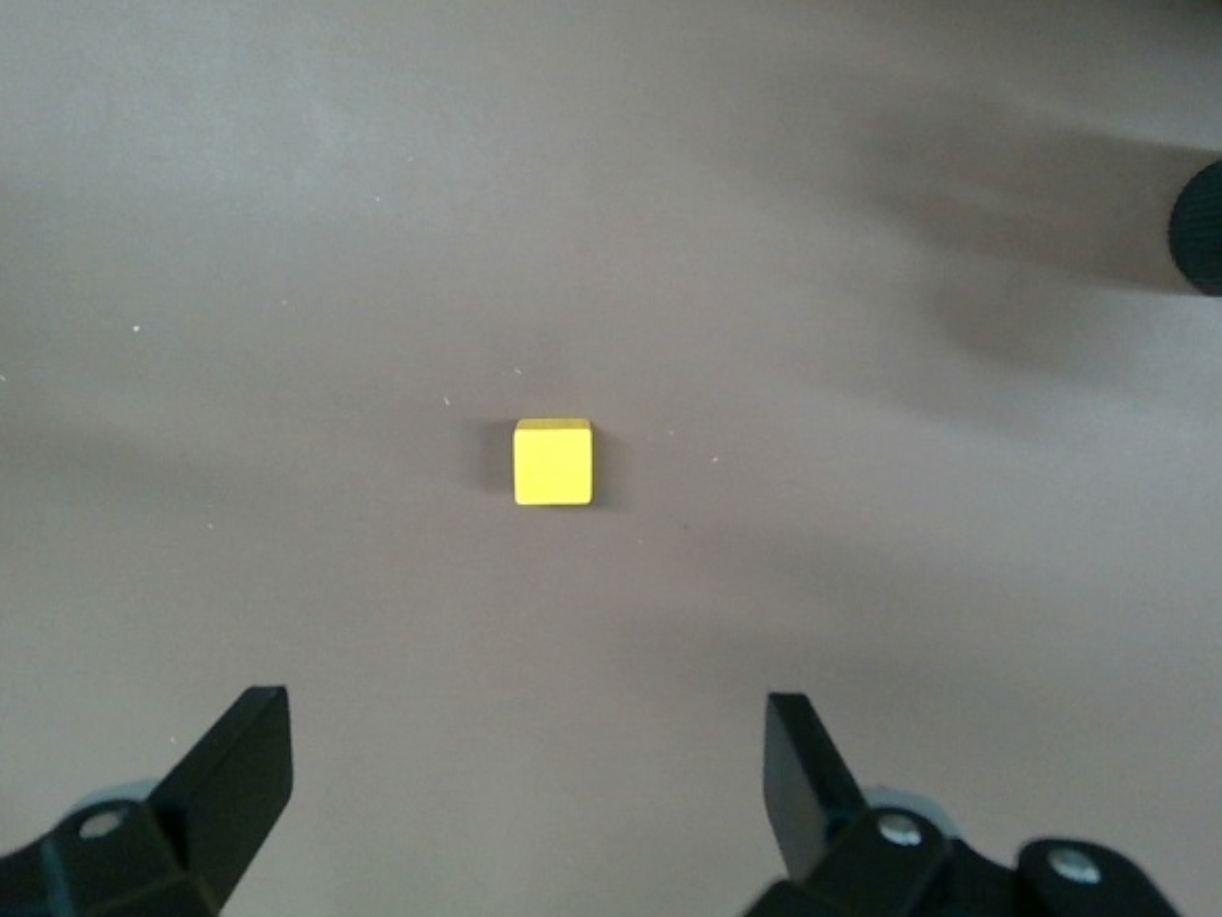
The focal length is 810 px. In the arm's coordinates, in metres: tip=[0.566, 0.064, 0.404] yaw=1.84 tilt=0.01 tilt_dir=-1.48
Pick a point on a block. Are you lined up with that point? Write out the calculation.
Block: at (555, 461)
Going straight down, the gripper lands at: (571, 447)
Error right in the image ≈ -0.011 m
Error up in the image ≈ -0.008 m
Image right, in the arm's axes = (cos(yaw), sin(yaw)) = (cos(1.84), sin(1.84)) = (-0.266, 0.964)
Image up, in the arm's axes = (-sin(yaw), cos(yaw)) = (-0.964, -0.266)
Move = error right × image right + error up × image up = -0.011 × (-0.266, 0.964) + (-0.008) × (-0.964, -0.266) = (0.011, -0.008) m
New position = tip + move = (0.566, 0.064) + (0.011, -0.008) = (0.577, 0.056) m
Distance to move = √(0.011² + (-0.008)²) = 0.014 m
Lined up (within 0.02 m)? 0.014 < 0.02, so yes
